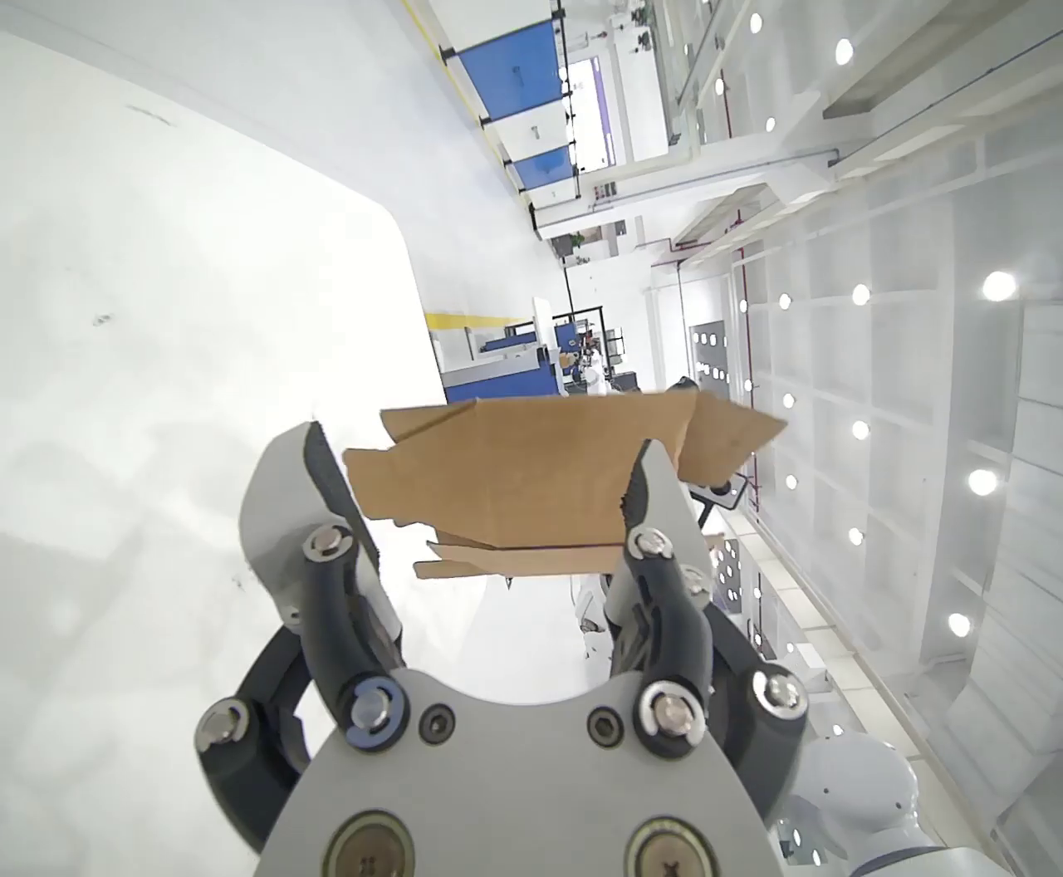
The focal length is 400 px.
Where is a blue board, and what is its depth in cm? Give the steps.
Position in the image: (515, 77)
Endpoints: (475, 86), (557, 58)
Size in the image = sqrt((557 - 475)^2 + (86 - 58)^2) = 87 px
True size ≈ 85.4 cm
Depth = focal length * true size / size in the image = 400 * 85.4 / 87 = 392.6 cm
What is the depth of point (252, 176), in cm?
30.5
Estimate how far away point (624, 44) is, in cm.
585.9
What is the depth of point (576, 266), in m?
8.25
